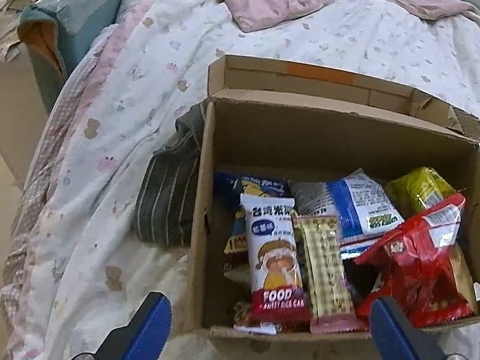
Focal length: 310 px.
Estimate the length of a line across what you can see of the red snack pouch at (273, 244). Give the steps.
True span ~ 9.7 cm
Endpoints: (269, 198), (281, 322)
Span in pixels = sqrt((281 - 269)**2 + (322 - 198)**2) = 125 px
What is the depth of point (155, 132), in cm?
40.6
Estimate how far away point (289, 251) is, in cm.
23.0
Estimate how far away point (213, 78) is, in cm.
26.1
